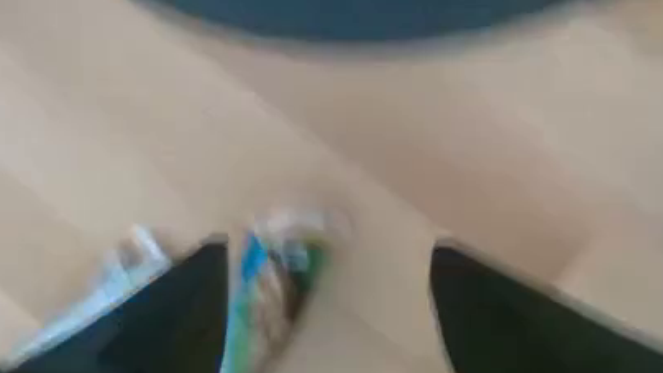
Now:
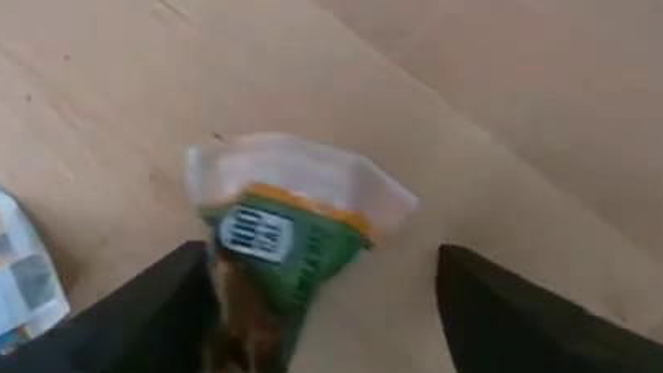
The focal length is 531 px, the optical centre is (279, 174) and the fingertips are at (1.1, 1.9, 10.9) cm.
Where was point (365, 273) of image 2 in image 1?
[355, 268]
